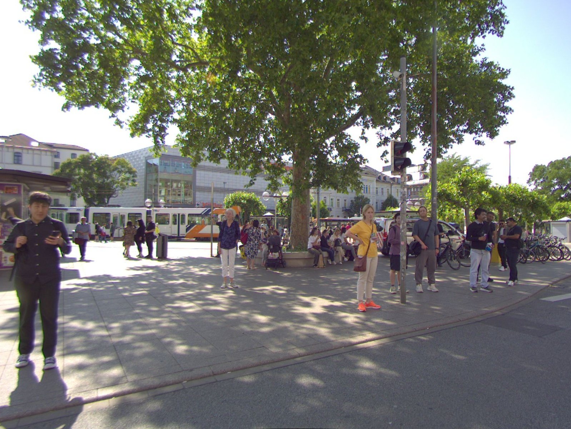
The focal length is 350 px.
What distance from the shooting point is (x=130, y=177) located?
194ft

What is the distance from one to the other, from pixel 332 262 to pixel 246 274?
174 inches

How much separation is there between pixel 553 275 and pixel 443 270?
2923 millimetres

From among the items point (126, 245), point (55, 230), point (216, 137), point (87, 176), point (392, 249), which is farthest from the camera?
point (87, 176)

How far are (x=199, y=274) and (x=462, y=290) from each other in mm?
6574

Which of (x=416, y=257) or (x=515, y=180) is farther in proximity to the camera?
(x=515, y=180)

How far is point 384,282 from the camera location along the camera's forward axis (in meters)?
8.53

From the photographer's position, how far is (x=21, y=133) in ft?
252

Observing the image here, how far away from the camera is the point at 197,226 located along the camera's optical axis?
37106 millimetres

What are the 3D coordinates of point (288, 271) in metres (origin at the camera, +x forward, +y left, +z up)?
(10.37, -0.11, -1.62)

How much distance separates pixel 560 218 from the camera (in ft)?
141

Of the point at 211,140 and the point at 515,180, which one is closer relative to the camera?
the point at 211,140

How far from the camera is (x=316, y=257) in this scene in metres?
12.3

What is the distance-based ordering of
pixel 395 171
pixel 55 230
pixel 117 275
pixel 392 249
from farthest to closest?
pixel 117 275, pixel 392 249, pixel 395 171, pixel 55 230

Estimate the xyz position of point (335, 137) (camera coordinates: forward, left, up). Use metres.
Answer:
(11.41, -1.64, 2.41)

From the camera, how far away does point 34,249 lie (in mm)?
3699

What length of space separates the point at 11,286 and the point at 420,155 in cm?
1689

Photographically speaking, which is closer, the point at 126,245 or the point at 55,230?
the point at 55,230

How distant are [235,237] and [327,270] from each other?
3720 mm

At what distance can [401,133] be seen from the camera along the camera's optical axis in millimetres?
6508

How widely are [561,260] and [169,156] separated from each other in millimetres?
58673

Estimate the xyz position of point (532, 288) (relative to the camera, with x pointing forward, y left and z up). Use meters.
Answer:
(7.70, -5.57, -1.61)

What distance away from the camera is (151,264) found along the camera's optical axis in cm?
1195
